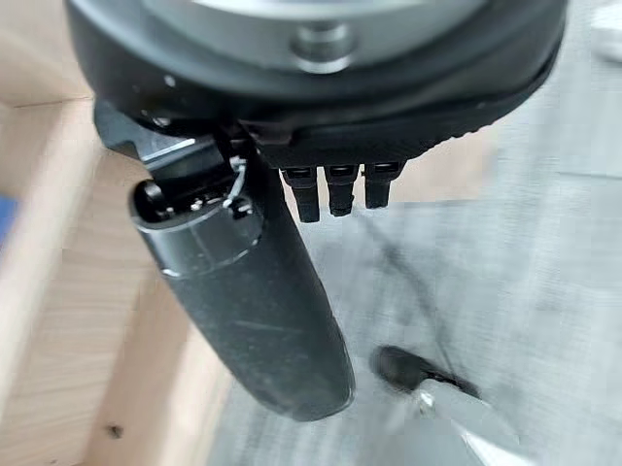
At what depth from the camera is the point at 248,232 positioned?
0.063 meters

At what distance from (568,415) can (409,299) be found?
295 millimetres

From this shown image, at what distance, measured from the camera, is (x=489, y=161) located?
0.605 metres

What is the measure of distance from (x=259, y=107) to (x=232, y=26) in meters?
0.012

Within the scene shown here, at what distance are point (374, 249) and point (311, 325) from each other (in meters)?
0.568

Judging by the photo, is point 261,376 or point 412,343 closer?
point 261,376

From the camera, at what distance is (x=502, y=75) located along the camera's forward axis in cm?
4.9

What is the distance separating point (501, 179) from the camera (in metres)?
0.588

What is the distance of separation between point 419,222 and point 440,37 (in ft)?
2.003

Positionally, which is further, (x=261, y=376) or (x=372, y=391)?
(x=372, y=391)

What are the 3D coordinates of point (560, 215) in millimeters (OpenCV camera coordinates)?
(458, -51, 539)

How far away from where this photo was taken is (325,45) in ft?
0.142

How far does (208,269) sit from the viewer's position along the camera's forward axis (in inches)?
2.44

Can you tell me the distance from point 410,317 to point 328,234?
0.805 ft

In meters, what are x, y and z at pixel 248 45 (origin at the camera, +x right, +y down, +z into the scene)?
(-0.009, -0.029, 0.044)

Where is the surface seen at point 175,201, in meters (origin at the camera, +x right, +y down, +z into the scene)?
(-0.031, -0.010, 0.068)

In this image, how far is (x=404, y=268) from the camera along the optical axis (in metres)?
0.602

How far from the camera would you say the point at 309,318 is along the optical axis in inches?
3.10

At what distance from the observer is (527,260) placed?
0.540 metres

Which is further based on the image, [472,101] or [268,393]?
[268,393]

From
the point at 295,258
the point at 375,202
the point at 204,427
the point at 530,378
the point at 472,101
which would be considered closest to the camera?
the point at 472,101

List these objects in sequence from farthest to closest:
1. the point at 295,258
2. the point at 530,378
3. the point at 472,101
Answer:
1. the point at 530,378
2. the point at 295,258
3. the point at 472,101

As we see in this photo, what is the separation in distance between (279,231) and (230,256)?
0.014 m
